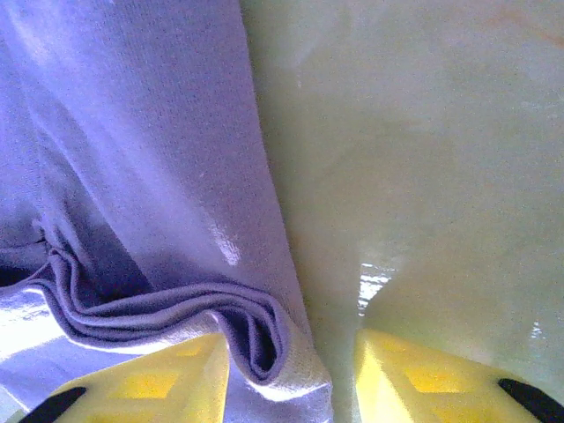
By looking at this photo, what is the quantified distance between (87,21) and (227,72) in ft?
0.088

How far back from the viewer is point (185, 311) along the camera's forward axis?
0.089 meters

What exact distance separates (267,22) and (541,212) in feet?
0.216

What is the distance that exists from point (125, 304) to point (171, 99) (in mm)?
60

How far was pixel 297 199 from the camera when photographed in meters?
0.087

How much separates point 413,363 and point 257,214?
1.80 inches

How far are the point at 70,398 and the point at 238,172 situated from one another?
52 millimetres

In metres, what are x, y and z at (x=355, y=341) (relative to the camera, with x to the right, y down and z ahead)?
(0.019, 0.034, 0.091)

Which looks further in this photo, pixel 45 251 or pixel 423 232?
pixel 45 251

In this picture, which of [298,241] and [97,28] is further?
[298,241]

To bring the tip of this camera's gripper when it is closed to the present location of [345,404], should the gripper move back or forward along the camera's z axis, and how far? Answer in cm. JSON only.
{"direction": "forward", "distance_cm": 1.9}

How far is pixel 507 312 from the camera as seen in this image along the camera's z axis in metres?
0.074

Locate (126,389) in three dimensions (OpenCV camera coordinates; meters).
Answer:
(-0.031, 0.035, 0.068)

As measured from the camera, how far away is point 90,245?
10.2 centimetres

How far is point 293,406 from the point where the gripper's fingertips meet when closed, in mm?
29

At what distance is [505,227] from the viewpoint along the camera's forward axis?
67 mm

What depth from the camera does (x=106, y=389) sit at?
0.207 ft

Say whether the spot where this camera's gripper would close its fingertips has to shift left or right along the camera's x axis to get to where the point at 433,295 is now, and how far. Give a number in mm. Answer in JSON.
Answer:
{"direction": "right", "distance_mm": 33}

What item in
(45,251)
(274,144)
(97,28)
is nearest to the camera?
(97,28)

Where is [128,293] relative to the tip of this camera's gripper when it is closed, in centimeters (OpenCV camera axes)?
(-5.0, -1.2, 1.2)

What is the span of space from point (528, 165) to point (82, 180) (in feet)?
0.329

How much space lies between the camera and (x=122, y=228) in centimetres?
9.0

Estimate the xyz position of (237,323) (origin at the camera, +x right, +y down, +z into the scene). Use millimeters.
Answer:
(-12, 28, 86)

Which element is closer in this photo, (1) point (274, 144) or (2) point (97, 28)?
(2) point (97, 28)

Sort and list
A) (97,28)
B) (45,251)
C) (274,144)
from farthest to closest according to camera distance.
(45,251)
(274,144)
(97,28)

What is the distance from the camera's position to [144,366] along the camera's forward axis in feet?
0.236

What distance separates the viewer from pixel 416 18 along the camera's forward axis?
60 mm
